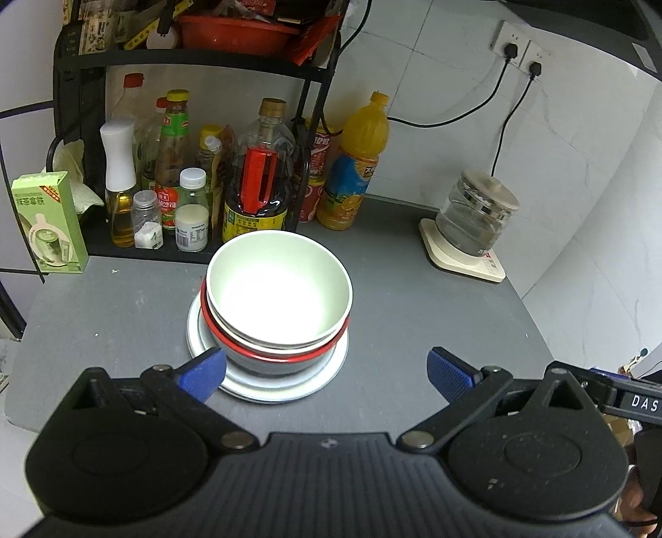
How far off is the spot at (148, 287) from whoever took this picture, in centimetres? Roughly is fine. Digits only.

40

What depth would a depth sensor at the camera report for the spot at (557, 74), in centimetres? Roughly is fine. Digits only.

47

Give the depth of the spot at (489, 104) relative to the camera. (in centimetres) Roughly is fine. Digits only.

54

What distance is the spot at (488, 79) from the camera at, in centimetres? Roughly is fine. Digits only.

50

